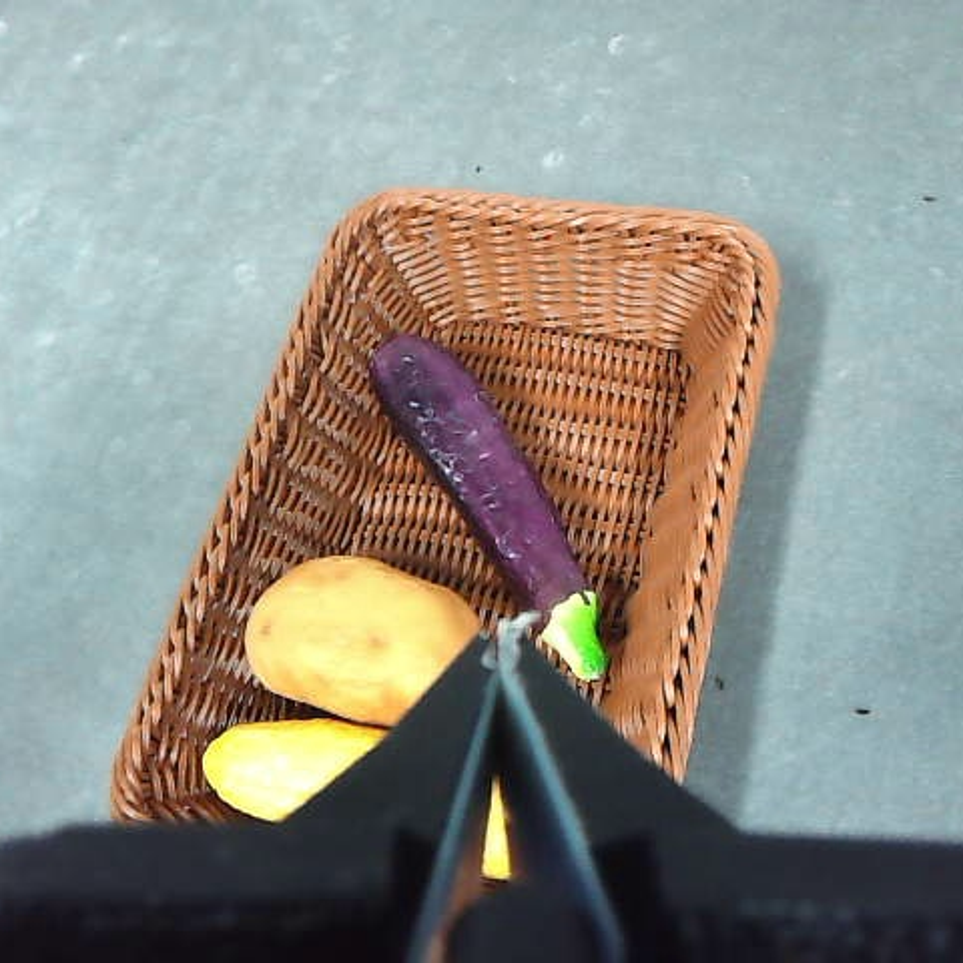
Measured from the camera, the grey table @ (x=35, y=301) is 49 cm away.
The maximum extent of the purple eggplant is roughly 15 cm.
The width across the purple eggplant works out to 3 cm.
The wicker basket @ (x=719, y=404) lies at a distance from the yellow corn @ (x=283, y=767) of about 20 cm.
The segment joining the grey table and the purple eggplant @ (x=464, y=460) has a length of 29 cm.
